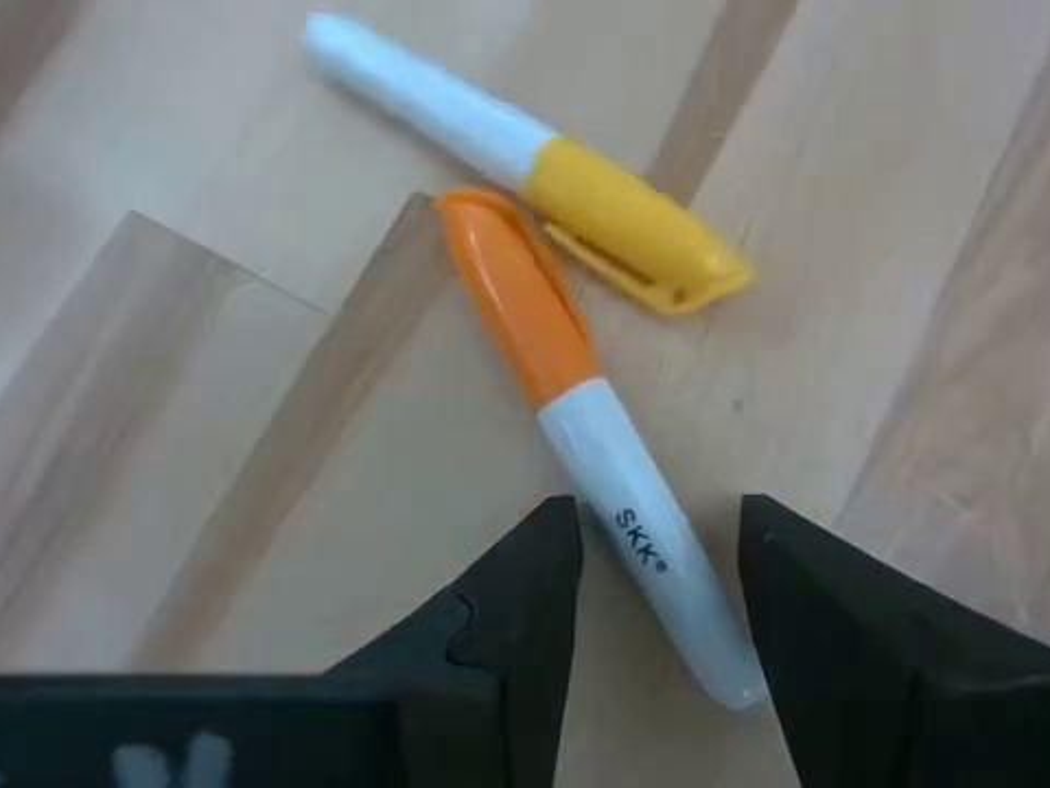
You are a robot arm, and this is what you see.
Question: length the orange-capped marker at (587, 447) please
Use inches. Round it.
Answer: about 3 inches

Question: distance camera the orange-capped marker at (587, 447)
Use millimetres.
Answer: about 93 millimetres

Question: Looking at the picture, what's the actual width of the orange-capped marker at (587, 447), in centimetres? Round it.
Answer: about 1 centimetre

